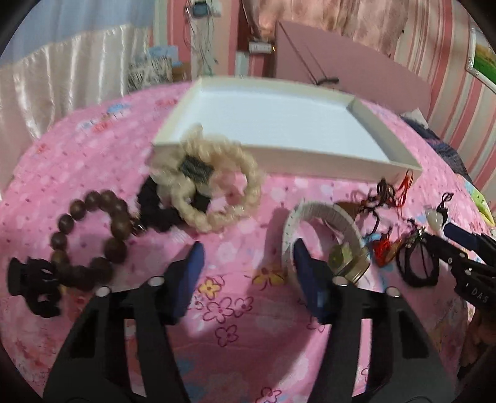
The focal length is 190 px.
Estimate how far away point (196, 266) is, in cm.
9.8
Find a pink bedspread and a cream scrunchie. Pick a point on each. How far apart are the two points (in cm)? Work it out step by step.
Pink bedspread: at (247, 342), depth ≈ 8.9 cm
Cream scrunchie: at (216, 151), depth ≈ 13.1 cm
Difference in the image plane ≈ 11.9 cm
Depth difference = 13.1 - 8.9 = 4.2 cm
Total distance = √(difference in the image plane² + depth difference²) = √(11.9² + 4.2²) = 12.6 cm
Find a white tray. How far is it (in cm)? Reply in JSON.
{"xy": [298, 129], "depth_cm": 25.3}
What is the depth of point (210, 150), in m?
0.130
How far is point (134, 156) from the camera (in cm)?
19.2
